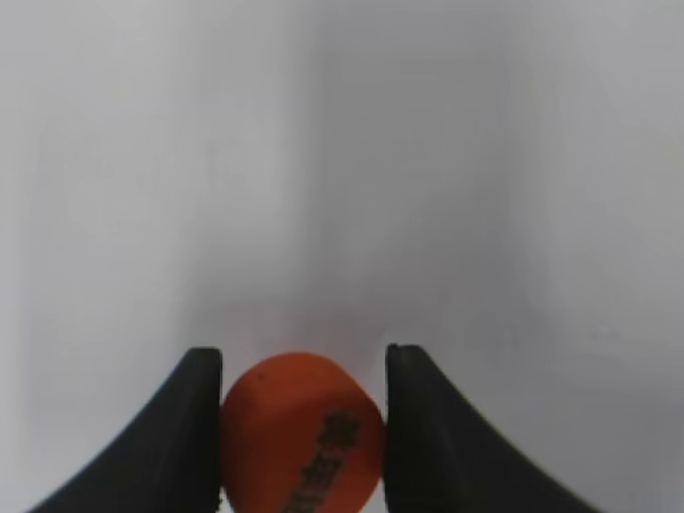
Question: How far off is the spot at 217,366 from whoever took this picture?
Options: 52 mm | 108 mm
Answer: 108 mm

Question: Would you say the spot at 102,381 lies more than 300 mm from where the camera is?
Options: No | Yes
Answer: No

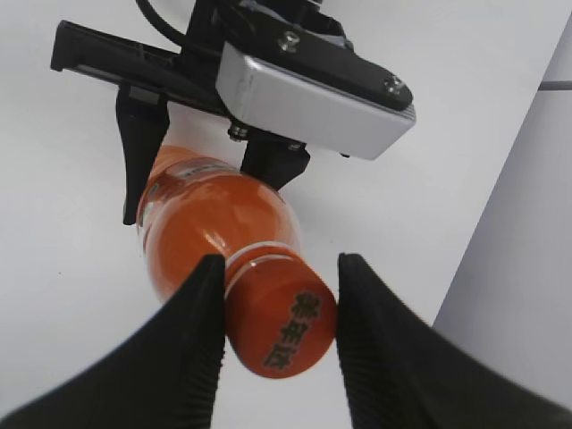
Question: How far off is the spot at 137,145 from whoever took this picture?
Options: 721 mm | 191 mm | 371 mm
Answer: 191 mm

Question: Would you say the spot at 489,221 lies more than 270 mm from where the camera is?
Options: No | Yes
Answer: Yes

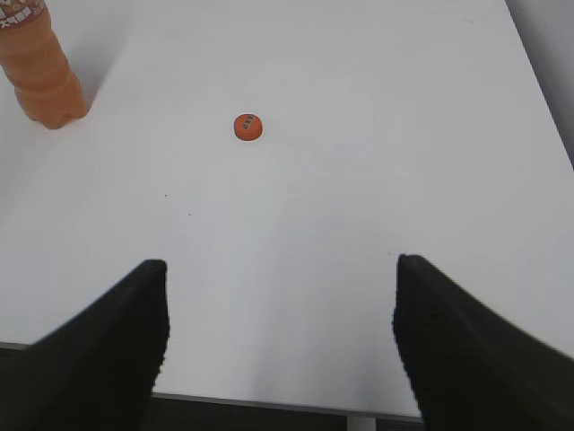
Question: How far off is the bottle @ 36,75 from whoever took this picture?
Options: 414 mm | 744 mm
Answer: 414 mm

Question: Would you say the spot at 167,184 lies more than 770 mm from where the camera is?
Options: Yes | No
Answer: No

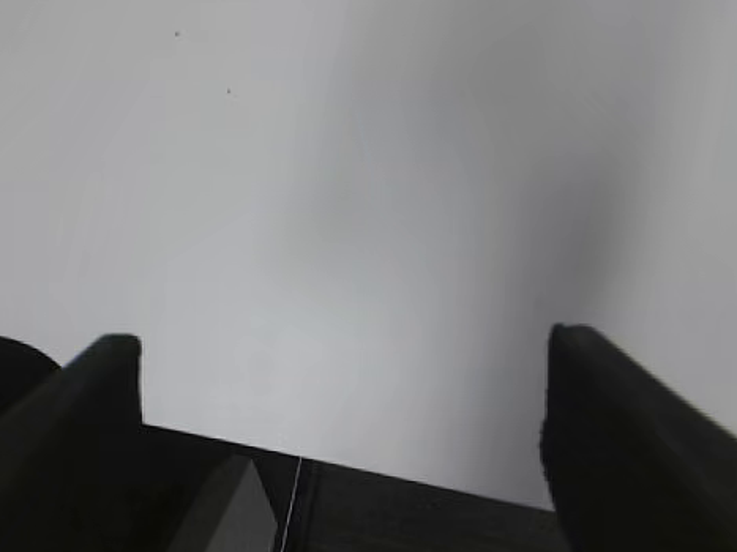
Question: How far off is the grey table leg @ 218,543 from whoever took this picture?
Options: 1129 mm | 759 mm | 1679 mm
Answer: 759 mm

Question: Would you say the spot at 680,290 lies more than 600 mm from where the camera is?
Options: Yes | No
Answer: No

